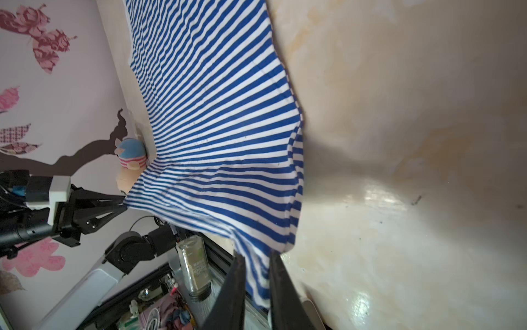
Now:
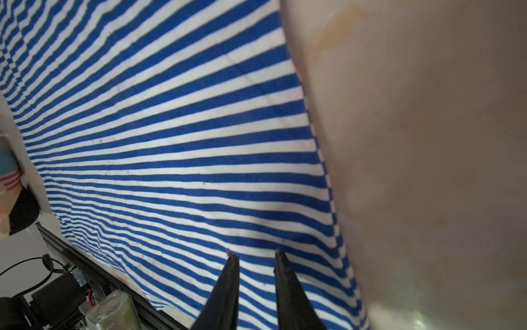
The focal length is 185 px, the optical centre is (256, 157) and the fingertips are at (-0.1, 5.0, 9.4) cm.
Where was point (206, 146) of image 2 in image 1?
[245, 111]
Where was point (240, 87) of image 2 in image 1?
[259, 76]
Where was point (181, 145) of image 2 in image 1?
[234, 116]
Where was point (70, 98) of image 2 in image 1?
[180, 99]
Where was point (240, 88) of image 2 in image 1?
[259, 77]
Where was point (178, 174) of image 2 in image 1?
[233, 134]
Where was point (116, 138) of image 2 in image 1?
[202, 119]
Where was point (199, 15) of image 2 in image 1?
[242, 44]
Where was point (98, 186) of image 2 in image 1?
[189, 155]
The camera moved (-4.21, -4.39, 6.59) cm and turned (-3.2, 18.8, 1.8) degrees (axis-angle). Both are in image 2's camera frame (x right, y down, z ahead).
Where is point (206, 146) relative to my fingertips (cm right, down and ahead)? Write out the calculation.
Match in image 1: (245, 111)
Lens distortion: small, but non-square pixels can throw off triangulation
Depth ≈ 9.9 cm
Right of the camera = (x - centre x) · depth / focal length = (206 - 256) · 9.9 / 185 = -2.7 cm
Down from the camera = (y - centre y) · depth / focal length = (146 - 157) · 9.9 / 185 = -0.6 cm
From the fingertips = (right, down, depth) - fingertips = (-2.7, -0.6, 9.9) - (-0.1, 5.0, 9.4) = (-2.6, -5.6, 0.5) cm
Between the fingers? no
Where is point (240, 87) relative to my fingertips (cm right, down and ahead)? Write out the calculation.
Match in image 1: (259, 76)
Lens distortion: small
Without the rotation = (259, 76) rotated by (3.2, -18.8, -1.8) degrees = (193, 59)
Shift in x = 193 - 240 = -47 px
Pixels from centre = 193 - 256 = -63 px
Depth = (focal length · move right - pixels from centre · move ahead) / shift = (185 · (-4.21) - (-63) · 6.59) / (-47) = (-778.85 - (-415.17)) / (-47) = -363.68 / (-47) = 7.7 cm
Right of the camera ≈ -0.7 cm
Down from the camera ≈ -2.7 cm
From the fingertips = (right, down, depth) - fingertips = (-0.7, -2.7, 7.7) - (-0.1, 5.0, 9.4) = (-0.6, -7.7, -1.7) cm
Between the fingers? no
